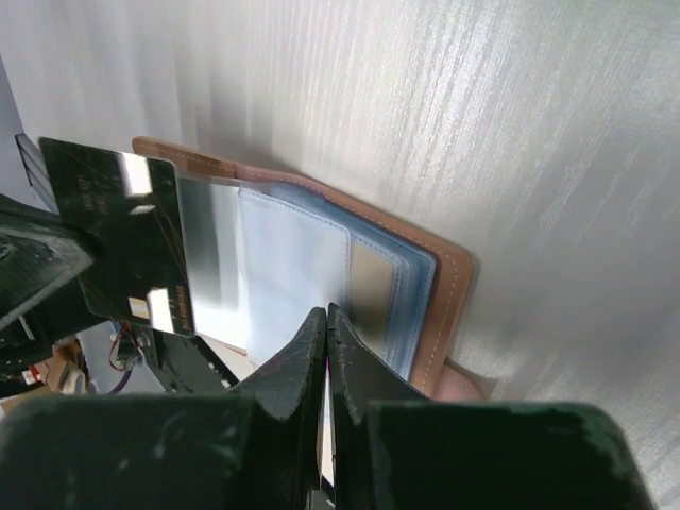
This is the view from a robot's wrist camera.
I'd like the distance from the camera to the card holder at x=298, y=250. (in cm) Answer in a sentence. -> The card holder at x=298, y=250 lies at roughly 15.4 centimetres from the camera.
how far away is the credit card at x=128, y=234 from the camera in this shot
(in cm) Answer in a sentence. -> The camera is separated from the credit card at x=128, y=234 by 16.7 centimetres.
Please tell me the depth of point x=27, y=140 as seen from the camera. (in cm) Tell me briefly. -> The range from the camera to point x=27, y=140 is 53.6 centimetres.
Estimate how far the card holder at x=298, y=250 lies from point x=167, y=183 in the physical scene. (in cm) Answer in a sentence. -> Point x=167, y=183 and the card holder at x=298, y=250 sit about 5.3 centimetres from each other.
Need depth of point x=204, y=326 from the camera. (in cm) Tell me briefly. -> The camera is separated from point x=204, y=326 by 20.1 centimetres.
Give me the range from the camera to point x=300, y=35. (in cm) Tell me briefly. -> Along the camera's viewing axis, point x=300, y=35 is 13.4 centimetres out.
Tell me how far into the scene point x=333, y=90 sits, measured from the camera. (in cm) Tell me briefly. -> The camera's distance to point x=333, y=90 comes out to 13.2 centimetres.
